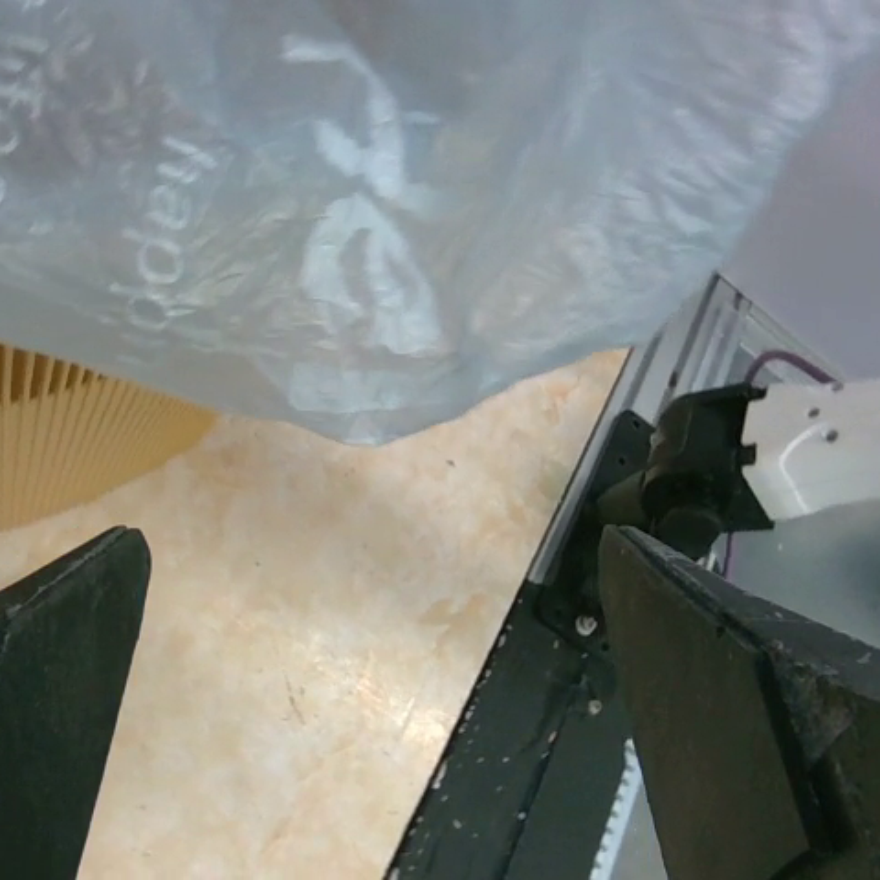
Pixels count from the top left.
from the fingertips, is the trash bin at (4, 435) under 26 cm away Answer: yes
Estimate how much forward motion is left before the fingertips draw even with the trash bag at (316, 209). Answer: In the gripper's forward direction, the gap from the tips to the trash bag at (316, 209) measures 6.1 cm.
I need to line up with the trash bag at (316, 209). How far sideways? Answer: The lateral offset of the trash bag at (316, 209) from the gripper fingertips is 1.1 cm to the left.
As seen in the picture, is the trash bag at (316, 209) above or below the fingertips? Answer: The trash bag at (316, 209) appears above the fingertips in the picture.
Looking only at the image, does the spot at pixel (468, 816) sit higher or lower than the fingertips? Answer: The spot at pixel (468, 816) is lower in the image.
